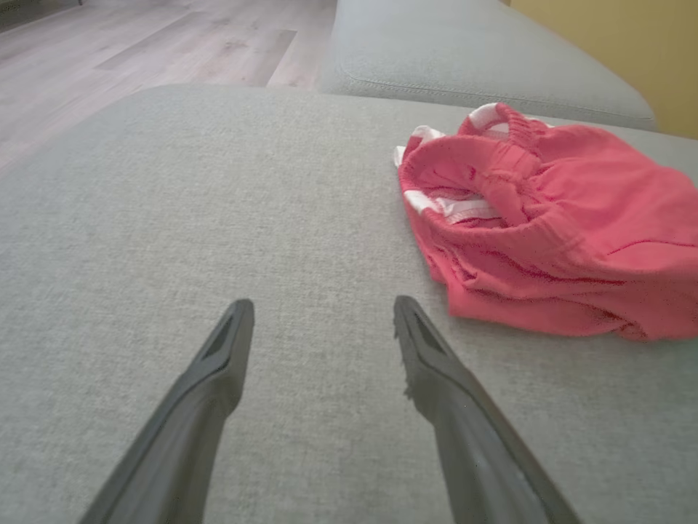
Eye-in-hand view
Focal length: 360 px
What's the depth of the point at (281, 343) in this frame in cm? Just the number.
15.5
What's the camera's distance to the point at (494, 459) in cm? Just the number.
6.2
Pick the nearer of the point at (9, 463) and the point at (618, 109).
point at (9, 463)
